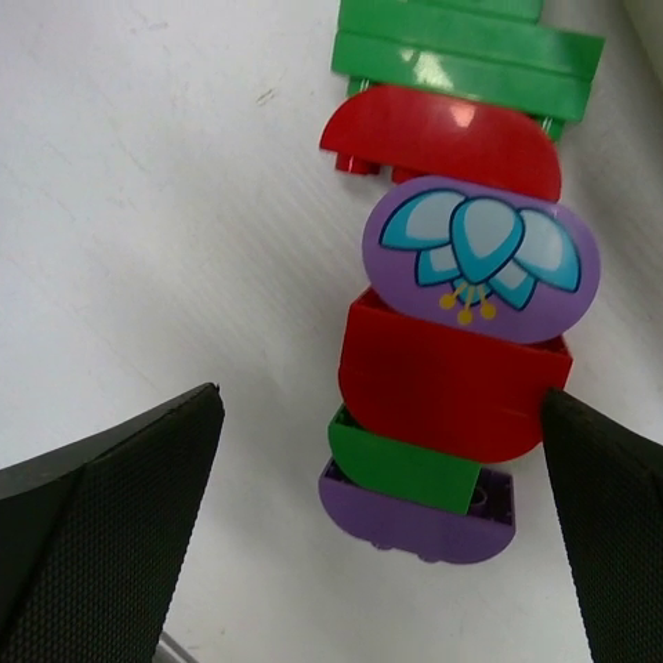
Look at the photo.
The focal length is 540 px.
Q1. Does the green block at pixel (427,477) lie on the left-hand or right-hand side of the gripper?
A) right
B) left
A1. A)

